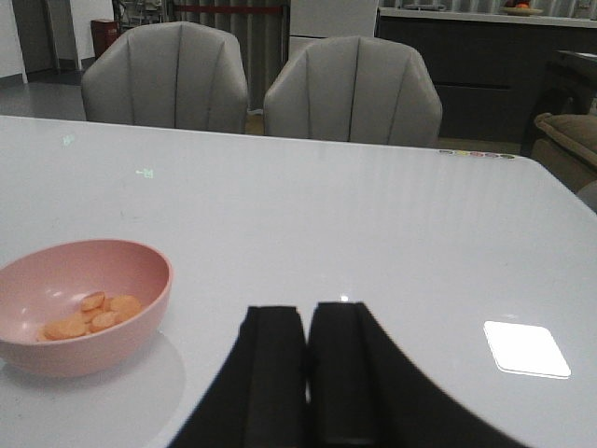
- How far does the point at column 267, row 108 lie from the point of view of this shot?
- That's 1.202 metres.
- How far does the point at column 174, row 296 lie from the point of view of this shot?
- That's 0.426 metres.
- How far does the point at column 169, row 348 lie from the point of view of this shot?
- That's 0.365 metres.
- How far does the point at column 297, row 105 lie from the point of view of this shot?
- That's 1.229 metres.
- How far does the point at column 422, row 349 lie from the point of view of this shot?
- That's 0.379 metres.
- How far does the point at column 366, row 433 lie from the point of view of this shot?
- That's 0.073 metres.
